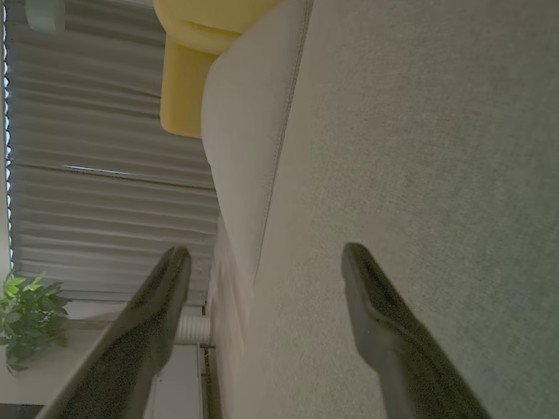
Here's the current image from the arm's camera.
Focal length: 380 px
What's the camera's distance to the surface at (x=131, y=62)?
About 343.8 cm
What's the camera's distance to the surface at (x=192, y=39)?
About 189.7 cm
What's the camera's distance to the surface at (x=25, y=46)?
About 323.2 cm
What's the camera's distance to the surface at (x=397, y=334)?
About 7.7 cm
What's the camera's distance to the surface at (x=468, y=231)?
About 14.8 cm
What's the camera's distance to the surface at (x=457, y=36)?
About 16.6 cm
